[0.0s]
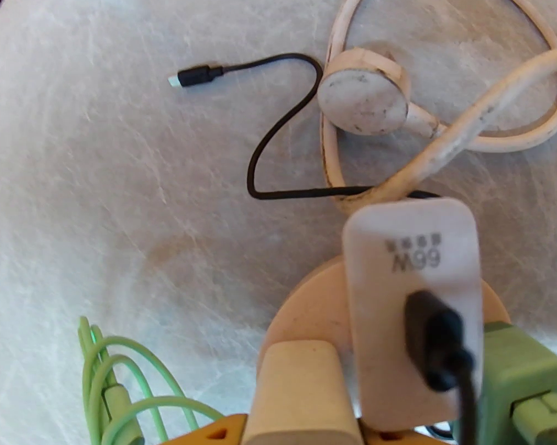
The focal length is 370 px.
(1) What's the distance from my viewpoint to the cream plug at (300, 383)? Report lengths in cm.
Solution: 8.3 centimetres.
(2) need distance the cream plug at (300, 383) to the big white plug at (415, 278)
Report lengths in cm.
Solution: 3.8 centimetres.
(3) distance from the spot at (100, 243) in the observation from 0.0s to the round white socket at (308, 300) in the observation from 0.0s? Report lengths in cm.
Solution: 12.9 centimetres.
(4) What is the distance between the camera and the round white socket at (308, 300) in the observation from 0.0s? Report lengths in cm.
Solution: 11.2 centimetres.
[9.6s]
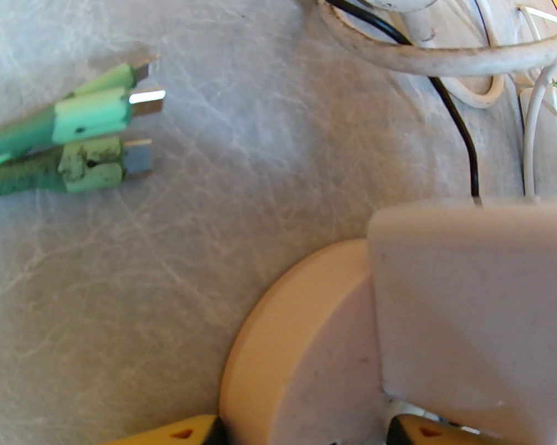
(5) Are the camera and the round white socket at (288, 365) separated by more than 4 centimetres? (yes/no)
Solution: Yes.
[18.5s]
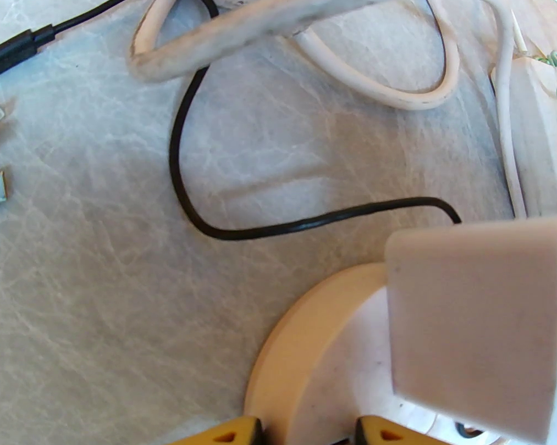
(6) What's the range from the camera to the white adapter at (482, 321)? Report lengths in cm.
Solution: 6.3 centimetres.
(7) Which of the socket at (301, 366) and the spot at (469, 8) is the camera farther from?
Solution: The spot at (469, 8).
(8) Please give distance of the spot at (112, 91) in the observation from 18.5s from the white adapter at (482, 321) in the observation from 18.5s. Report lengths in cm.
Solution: 10.8 centimetres.
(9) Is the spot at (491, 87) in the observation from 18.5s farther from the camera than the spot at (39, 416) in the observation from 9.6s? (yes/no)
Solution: Yes.
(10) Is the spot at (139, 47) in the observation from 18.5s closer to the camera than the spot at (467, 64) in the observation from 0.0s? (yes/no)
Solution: Yes.
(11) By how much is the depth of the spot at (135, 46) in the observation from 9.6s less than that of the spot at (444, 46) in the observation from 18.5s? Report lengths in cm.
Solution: 8.0 centimetres.
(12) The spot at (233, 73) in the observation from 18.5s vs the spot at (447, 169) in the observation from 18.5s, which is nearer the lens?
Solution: The spot at (233, 73) in the observation from 18.5s.
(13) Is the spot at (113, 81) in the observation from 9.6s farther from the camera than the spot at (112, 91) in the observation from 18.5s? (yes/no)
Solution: No.
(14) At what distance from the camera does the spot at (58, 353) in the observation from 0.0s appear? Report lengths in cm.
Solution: 19.1 centimetres.
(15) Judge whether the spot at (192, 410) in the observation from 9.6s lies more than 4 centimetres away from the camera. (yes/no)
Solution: Yes.
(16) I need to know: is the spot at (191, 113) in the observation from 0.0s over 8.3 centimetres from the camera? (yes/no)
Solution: Yes.
